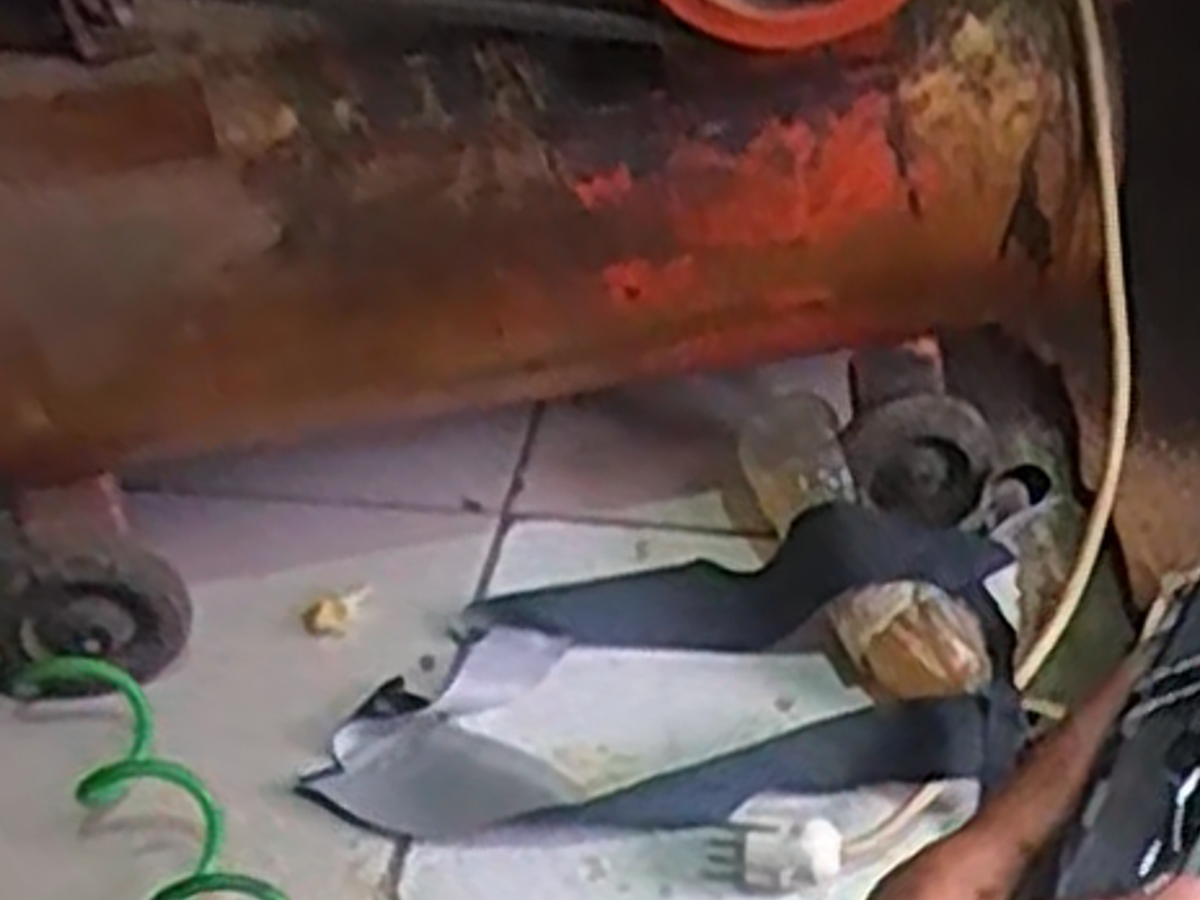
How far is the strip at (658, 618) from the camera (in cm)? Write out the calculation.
Edge pixels: (297, 782), (1010, 677)
Real size ≈ 37.0 cm
Apparent size = √((1010 − 297)² + (782 − 677)²) = 721 px
Focal length ≈ 1800 px
Depth = focal length × real size ÷ apparent size = 1800 × 37.0 ÷ 721 = 92.4 cm
